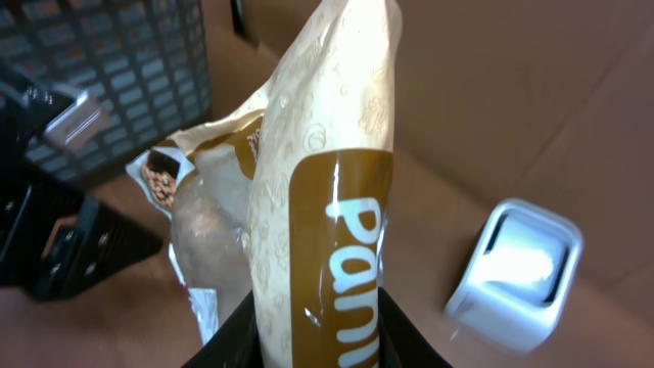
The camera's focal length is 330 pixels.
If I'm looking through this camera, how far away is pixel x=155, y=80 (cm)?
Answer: Roughly 41.5 centimeters
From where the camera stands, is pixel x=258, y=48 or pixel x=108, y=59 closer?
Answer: Pixel x=108, y=59
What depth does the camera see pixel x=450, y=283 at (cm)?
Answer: Roughly 39.3 centimeters
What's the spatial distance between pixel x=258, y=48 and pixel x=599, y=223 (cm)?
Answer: Roughly 68.7 centimeters
